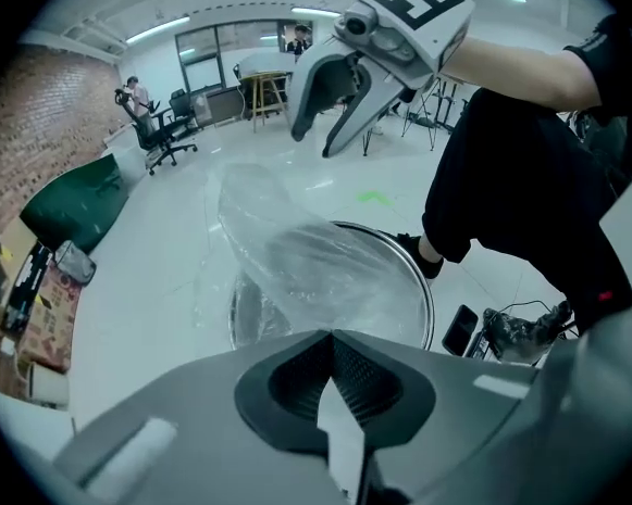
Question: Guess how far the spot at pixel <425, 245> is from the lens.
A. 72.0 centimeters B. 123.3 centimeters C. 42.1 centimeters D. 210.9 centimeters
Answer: C.

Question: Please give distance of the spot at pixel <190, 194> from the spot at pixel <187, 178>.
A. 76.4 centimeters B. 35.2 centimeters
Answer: B.

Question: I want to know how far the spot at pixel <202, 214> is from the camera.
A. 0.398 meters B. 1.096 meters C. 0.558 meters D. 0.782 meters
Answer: D.

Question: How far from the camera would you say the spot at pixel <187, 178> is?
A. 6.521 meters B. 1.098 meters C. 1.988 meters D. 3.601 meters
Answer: B.

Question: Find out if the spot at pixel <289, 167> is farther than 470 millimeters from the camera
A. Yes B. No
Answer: A.

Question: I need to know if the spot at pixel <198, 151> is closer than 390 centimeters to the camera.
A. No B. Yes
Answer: B.

